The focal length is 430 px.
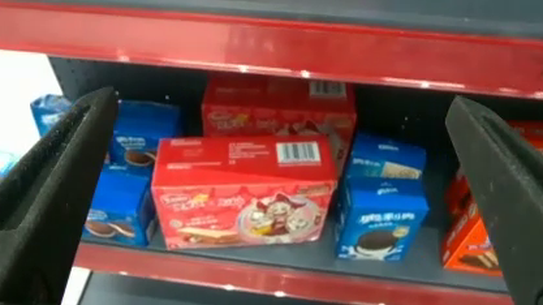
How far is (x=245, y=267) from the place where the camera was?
62.3 centimetres

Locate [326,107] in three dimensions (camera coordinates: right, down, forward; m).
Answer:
(0.077, -0.065, 0.623)

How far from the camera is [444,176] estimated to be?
2.369 feet

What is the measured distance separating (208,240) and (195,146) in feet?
0.46

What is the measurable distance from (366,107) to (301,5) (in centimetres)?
44.7

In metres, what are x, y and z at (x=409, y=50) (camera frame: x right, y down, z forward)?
(0.095, -0.072, 0.303)

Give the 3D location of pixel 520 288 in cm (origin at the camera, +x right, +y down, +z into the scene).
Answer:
(5.4, 2.9, 9.8)

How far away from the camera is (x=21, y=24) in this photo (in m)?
0.32

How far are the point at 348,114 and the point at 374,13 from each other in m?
0.32

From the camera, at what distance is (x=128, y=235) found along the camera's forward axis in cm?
62.2

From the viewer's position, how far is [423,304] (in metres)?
0.63

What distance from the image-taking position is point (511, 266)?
0.10 meters

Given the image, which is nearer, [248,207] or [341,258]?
[248,207]

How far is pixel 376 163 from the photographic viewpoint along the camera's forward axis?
0.59 m

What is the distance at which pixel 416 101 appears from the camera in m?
0.72

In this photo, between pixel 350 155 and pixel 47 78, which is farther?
pixel 47 78

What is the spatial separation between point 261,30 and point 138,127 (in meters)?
0.41

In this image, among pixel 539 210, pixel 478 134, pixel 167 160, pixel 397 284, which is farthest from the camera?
pixel 397 284

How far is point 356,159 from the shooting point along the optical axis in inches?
23.34

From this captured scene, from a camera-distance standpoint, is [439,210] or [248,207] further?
[439,210]

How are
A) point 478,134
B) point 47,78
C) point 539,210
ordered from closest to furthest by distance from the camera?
point 539,210, point 478,134, point 47,78

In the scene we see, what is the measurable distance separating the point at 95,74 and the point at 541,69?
0.69 meters

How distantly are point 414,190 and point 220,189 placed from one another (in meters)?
0.24
